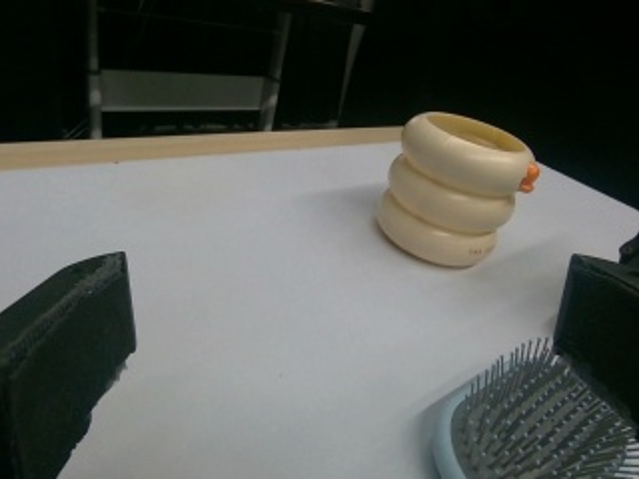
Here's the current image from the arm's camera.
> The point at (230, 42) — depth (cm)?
Looks like 167.8 cm.
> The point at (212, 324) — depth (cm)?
Looks like 24.4 cm.
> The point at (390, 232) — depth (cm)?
Looks like 35.4 cm.
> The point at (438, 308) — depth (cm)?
Looks like 30.6 cm.
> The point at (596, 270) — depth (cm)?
Looks like 8.1 cm.
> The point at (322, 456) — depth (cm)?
Looks like 19.4 cm.
